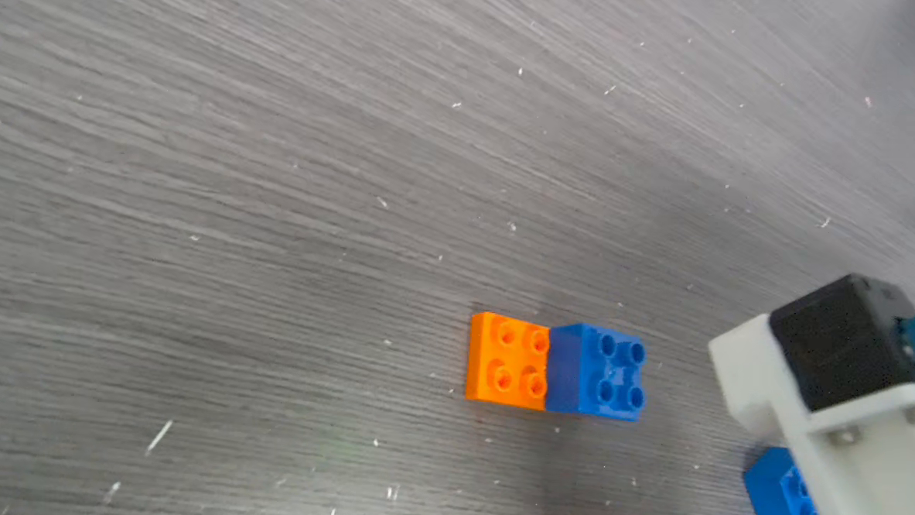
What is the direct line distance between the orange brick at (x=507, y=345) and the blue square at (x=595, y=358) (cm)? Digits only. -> 3.3
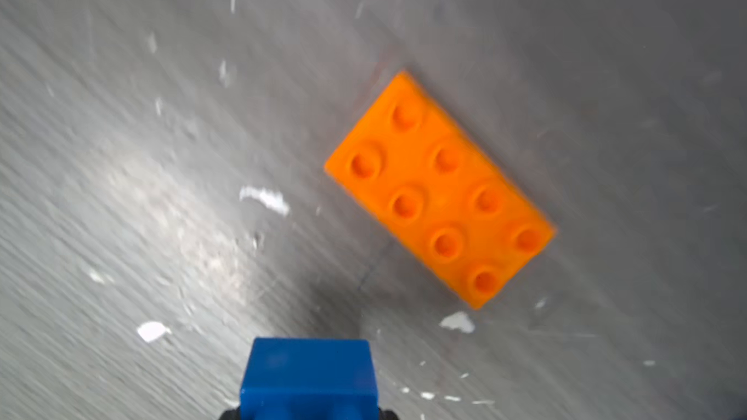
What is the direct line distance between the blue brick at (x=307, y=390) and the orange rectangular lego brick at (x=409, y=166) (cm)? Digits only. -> 5.8
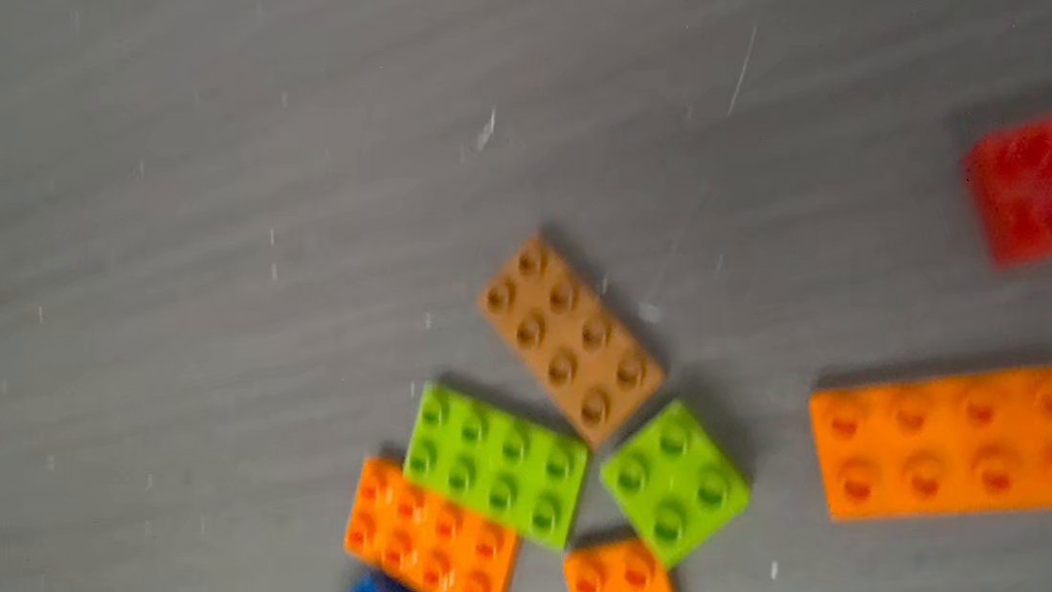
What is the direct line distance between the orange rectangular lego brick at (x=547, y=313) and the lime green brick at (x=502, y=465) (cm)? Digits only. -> 5.1
